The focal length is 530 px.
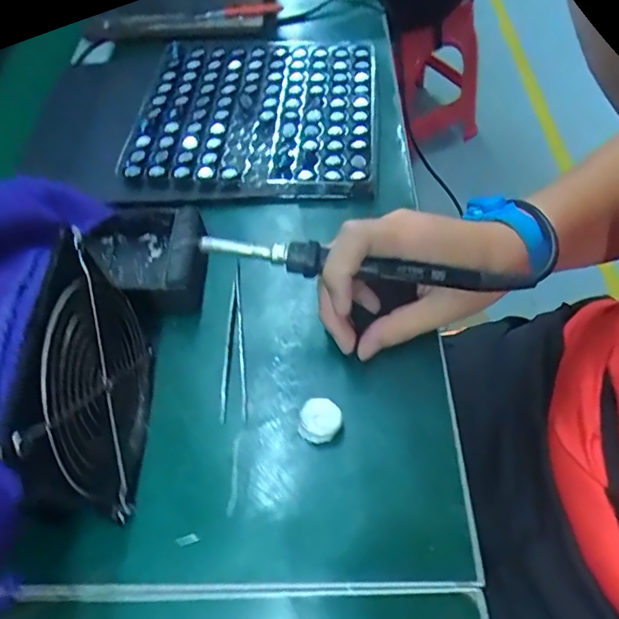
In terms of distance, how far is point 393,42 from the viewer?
1.898 ft

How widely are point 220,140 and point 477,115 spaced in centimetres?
127.6

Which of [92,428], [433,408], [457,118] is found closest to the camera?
[92,428]

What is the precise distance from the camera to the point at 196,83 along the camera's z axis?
50.4cm

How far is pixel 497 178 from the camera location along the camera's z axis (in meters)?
1.627

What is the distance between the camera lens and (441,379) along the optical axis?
336 millimetres

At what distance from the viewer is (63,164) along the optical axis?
556 mm

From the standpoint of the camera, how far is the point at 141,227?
1.351 ft

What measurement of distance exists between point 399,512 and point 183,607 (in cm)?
12.5

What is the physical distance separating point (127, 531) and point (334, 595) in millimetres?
117

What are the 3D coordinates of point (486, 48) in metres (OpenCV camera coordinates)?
(0.505, -0.742, 1.516)

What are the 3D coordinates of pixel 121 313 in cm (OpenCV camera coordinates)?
(-10.9, 0.2, 30.8)

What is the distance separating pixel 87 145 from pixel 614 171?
18.34 inches

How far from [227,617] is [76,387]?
0.141m

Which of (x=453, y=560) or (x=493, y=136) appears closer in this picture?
(x=453, y=560)

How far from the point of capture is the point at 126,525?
11.55 inches

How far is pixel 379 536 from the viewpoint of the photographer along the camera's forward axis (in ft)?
0.955

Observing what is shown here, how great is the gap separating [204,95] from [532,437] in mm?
428

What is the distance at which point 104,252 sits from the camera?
394 millimetres

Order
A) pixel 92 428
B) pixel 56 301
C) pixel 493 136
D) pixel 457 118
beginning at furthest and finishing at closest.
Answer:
pixel 493 136
pixel 457 118
pixel 92 428
pixel 56 301

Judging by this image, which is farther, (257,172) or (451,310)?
(257,172)

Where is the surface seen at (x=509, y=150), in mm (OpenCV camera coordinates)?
(611, -486, 1627)

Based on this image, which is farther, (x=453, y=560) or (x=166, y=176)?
(x=166, y=176)
